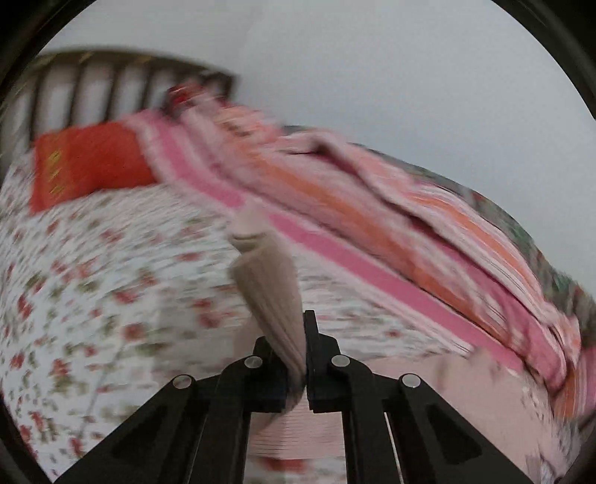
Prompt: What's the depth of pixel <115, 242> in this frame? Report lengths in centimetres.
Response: About 25.2cm from the camera.

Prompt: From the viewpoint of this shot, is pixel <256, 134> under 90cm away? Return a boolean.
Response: true

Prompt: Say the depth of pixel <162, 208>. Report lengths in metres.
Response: Approximately 0.368m.

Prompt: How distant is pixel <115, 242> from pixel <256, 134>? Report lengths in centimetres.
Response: About 39.8cm, straight-line.

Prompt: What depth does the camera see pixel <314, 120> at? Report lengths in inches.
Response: Maybe 27.7in.

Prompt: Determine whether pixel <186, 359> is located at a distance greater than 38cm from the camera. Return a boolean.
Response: false

